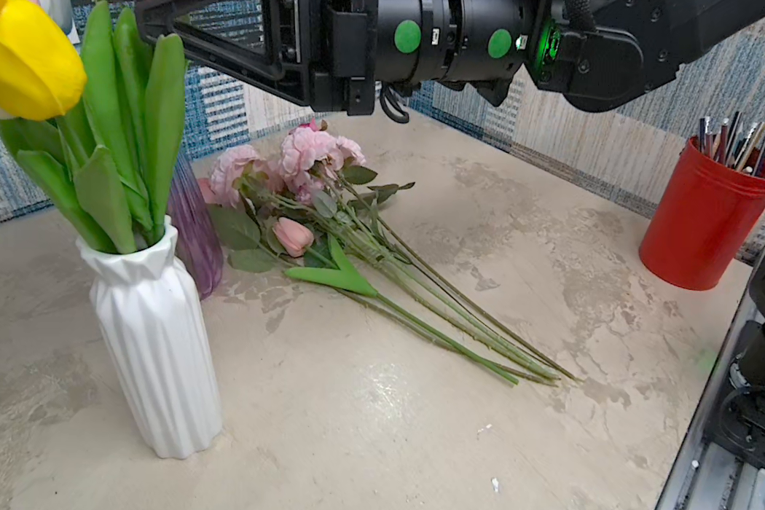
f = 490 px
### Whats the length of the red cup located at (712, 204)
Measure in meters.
0.150

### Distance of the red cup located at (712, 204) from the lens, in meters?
0.569

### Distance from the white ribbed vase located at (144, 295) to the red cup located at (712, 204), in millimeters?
576

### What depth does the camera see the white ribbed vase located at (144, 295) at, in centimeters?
29.3

